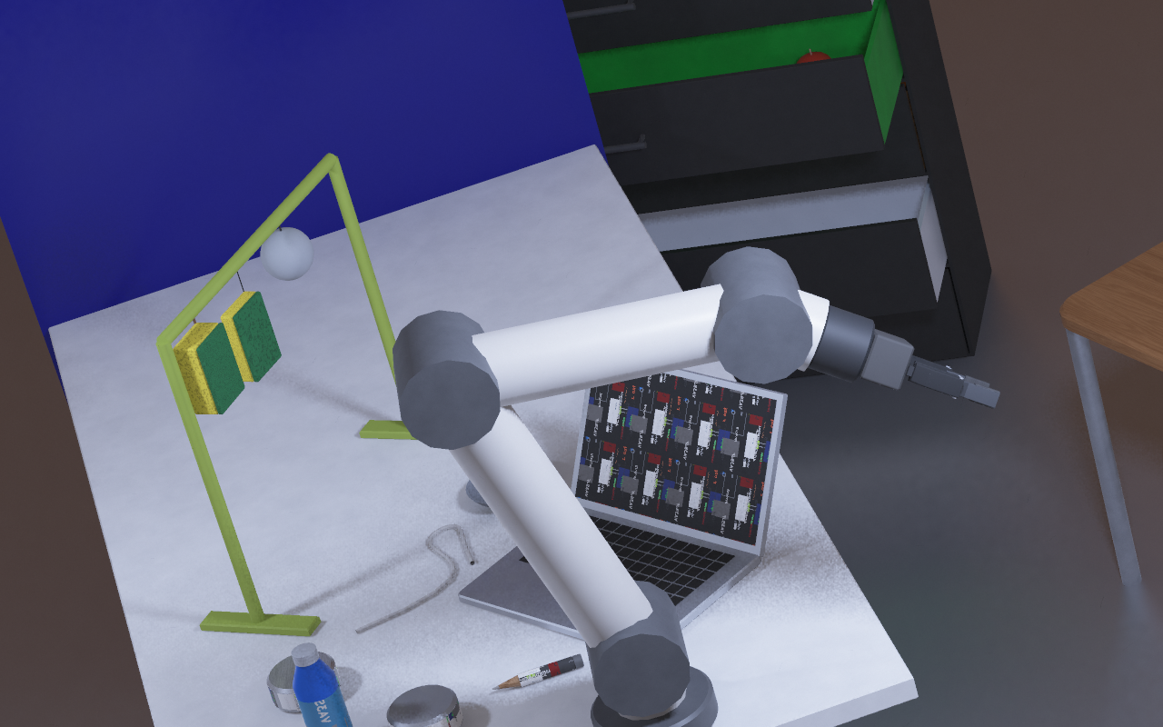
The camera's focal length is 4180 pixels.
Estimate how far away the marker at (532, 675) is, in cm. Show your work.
Real span ≈ 11.0 cm
Edge pixels: (492, 689), (581, 660)
Apparent span = √((581 - 492)² + (689 - 660)²) = 94 px
Distance from the camera = focal length × real span / apparent span = 4180 × 11.0 / 94 = 489.1 cm
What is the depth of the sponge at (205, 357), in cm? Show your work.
Real span ≈ 11.1 cm
Edge pixels: (194, 324), (224, 412)
Apparent span = √((224 - 194)² + (412 - 324)²) = 93 px
Distance from the camera = focal length × real span / apparent span = 4180 × 11.1 / 93 = 498.9 cm
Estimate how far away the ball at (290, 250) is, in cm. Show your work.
Real span ≈ 6.4 cm
Edge pixels: (270, 273), (305, 235)
Apparent span = √((305 - 270)² + (273 - 235)²) = 52 px
Distance from the camera = focal length × real span / apparent span = 4180 × 6.4 / 52 = 514.5 cm
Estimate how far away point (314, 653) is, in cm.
481.8
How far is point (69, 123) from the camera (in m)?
5.905
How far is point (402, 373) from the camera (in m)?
4.497
